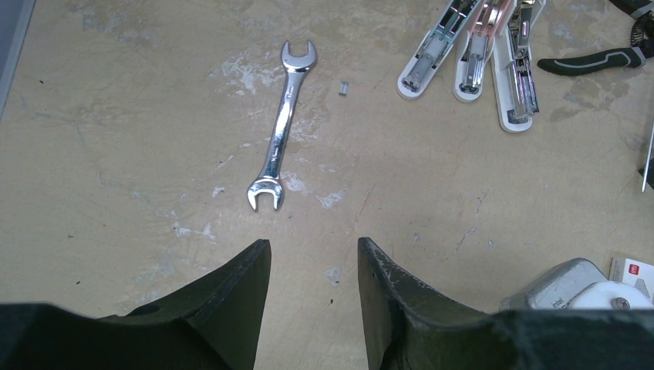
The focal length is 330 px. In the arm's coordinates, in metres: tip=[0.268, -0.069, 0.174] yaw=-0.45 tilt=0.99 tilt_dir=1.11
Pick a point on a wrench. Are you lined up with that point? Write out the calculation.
Wrench: at (266, 184)
Spot straight below the gripper: (318, 242)
Gap right in the picture ~ -0.048 m
Gap up in the picture ~ 0.052 m
Picture right, in the arm's axes = (cos(yaw), sin(yaw)) = (cos(-0.45), sin(-0.45)) = (0.900, -0.435)
Picture up, in the arm's axes = (-sin(yaw), cos(yaw)) = (0.435, 0.900)
Move = gap right * picture right + gap up * picture up = -0.048 * (0.900, -0.435) + 0.052 * (0.435, 0.900) = (-0.021, 0.068) m
New position = tip + move = (0.268, -0.069) + (-0.021, 0.068) = (0.247, -0.001) m
Length of the move = sqrt((-0.021)**2 + 0.068**2) = 0.071 m
Lined up (within 0.02 m)? 0.071 >= 0.02, so no
